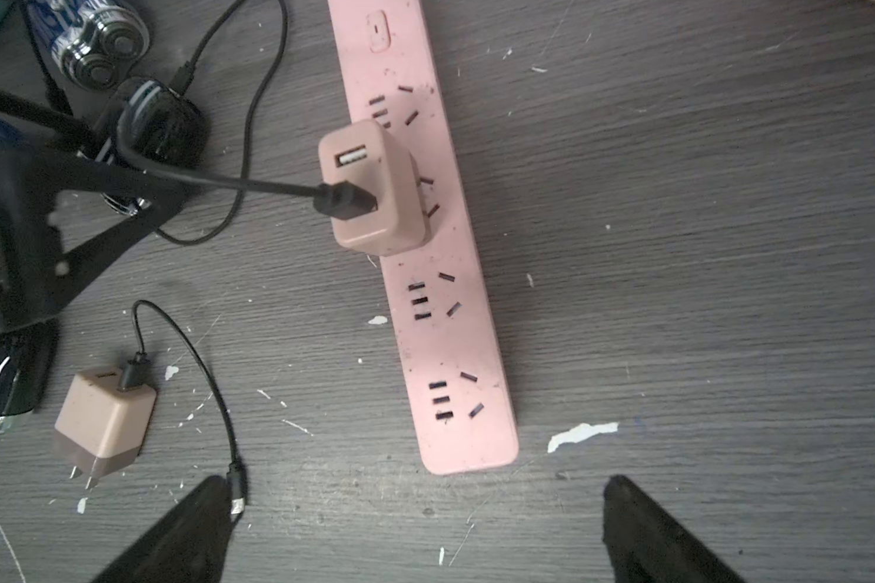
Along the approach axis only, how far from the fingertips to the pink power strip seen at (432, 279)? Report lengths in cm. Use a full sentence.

Ignoring sideways offset, the pink power strip seen at (432, 279) is ahead of the fingertips along the gripper's pointing direction by 9.5 centimetres.

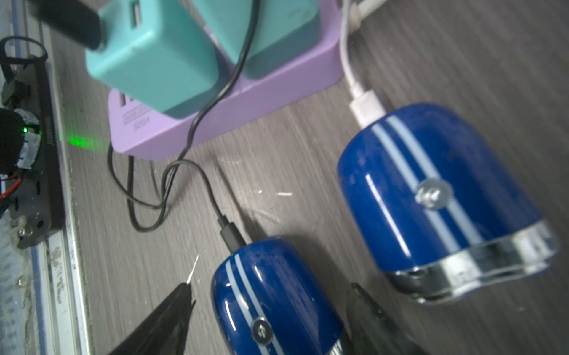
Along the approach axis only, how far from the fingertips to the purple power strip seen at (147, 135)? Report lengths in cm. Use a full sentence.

Ignoring sideways offset, the purple power strip seen at (147, 135) is ahead of the fingertips along the gripper's pointing direction by 6.0 centimetres.

